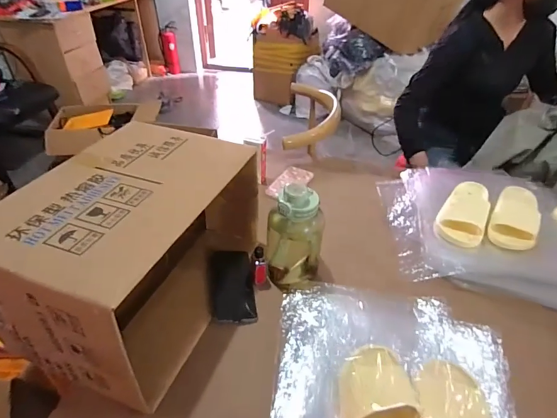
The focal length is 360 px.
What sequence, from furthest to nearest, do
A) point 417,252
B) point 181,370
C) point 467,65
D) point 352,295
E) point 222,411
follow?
point 467,65 > point 417,252 > point 352,295 > point 181,370 > point 222,411

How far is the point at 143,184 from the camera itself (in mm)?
583

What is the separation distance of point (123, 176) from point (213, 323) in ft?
1.005

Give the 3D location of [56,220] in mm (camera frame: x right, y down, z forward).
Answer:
(-310, 15, 509)

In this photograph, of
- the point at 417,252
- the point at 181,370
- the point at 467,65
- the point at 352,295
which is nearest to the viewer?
the point at 181,370

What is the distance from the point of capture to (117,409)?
54.7 cm

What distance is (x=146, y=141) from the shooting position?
0.704 metres

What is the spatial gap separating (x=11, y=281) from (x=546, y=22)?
155.5 centimetres

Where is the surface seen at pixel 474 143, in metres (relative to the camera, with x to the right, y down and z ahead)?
(0.697, -0.235, 1.278)

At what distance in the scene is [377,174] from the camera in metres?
1.180

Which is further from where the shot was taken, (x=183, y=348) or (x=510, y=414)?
(x=183, y=348)

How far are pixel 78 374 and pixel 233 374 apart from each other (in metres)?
0.225

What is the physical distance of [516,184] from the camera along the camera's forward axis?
1.016m

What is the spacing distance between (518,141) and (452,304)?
70.0 centimetres

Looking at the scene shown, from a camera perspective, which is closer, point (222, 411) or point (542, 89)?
point (222, 411)

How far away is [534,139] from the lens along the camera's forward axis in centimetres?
111.8

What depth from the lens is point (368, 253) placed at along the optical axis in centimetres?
81.9

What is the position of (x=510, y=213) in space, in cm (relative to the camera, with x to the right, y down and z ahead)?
(55.0, 1.1, 85.0)

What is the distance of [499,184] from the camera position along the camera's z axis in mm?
1010

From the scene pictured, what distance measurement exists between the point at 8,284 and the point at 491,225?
36.20 inches

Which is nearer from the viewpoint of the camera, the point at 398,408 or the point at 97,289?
the point at 97,289

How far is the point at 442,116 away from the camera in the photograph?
1.307 meters

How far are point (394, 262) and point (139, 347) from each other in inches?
21.09
